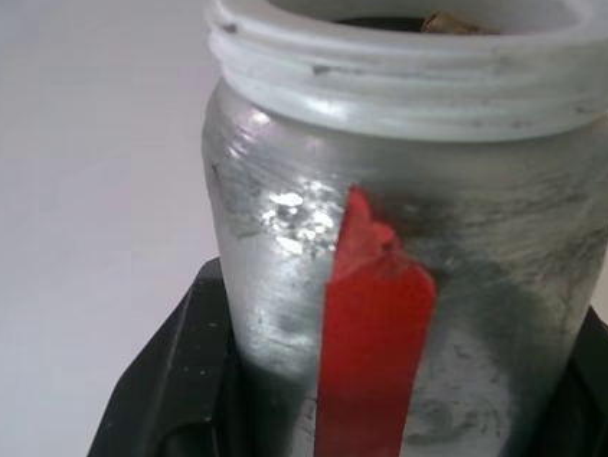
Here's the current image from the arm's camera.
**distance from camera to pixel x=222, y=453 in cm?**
about 6.2 centimetres

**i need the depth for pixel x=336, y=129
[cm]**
about 5.4 centimetres

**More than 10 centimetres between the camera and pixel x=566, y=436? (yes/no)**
no

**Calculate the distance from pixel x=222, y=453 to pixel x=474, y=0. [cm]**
about 5.9 centimetres

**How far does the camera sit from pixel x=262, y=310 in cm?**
about 6.1 centimetres

